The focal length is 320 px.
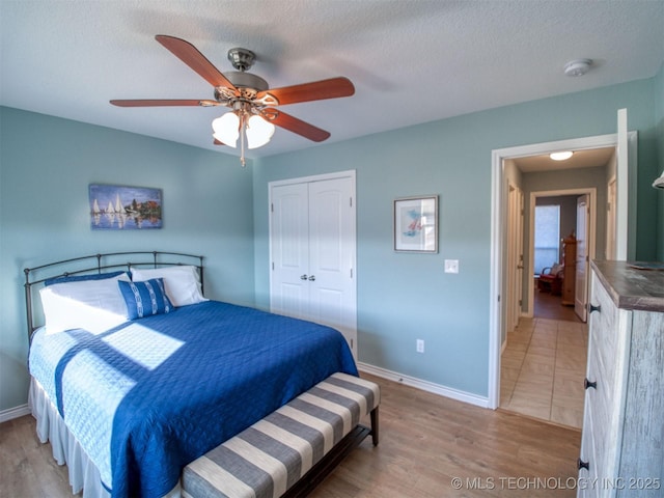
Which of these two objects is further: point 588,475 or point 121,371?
point 121,371

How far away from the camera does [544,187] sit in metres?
5.33

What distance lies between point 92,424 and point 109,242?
2024 millimetres

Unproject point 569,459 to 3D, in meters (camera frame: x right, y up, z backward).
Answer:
(1.55, -1.37, -2.09)

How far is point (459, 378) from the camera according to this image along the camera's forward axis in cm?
287

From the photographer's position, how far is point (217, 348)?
2.07 metres

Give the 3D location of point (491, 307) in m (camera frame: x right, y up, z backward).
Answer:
(1.34, -0.49, -2.68)

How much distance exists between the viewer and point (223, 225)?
13.2 ft

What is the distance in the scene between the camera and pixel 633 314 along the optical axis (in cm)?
72

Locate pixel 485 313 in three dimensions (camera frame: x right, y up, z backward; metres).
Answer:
(1.30, -0.55, -2.71)

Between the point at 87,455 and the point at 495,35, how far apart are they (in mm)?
2983

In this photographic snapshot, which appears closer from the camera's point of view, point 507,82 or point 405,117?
point 507,82

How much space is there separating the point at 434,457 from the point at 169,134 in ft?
11.9

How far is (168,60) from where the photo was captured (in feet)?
6.01

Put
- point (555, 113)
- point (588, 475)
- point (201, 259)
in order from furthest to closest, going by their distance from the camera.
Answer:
point (201, 259), point (555, 113), point (588, 475)

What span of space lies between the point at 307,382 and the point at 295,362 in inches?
7.1

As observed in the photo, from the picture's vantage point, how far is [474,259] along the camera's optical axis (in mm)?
2744

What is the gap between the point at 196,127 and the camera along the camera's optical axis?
3004mm

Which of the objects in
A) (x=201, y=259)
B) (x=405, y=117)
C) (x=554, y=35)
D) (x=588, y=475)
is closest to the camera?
(x=588, y=475)

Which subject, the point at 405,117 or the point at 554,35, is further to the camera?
the point at 405,117

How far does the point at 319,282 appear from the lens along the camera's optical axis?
3791 mm

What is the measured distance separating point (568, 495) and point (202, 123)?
3.73 metres

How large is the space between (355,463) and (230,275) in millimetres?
2725
